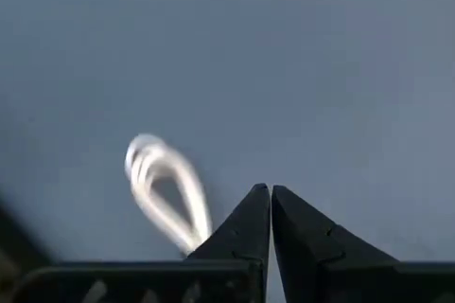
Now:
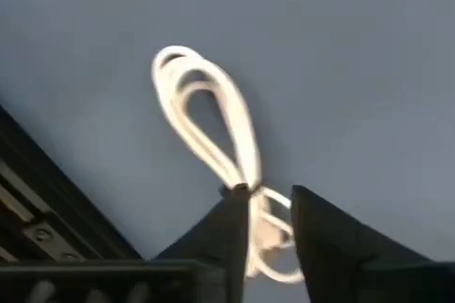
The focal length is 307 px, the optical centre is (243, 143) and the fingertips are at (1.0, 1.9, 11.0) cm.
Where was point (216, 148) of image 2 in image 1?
[175, 218]
